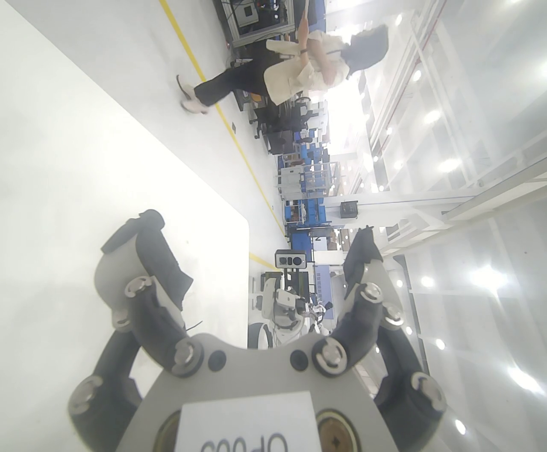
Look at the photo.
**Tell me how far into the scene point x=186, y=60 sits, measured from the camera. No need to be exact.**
6 feet.

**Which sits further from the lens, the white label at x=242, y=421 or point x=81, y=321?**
Point x=81, y=321.

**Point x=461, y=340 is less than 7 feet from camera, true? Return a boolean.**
False

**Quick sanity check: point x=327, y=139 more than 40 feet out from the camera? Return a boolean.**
False

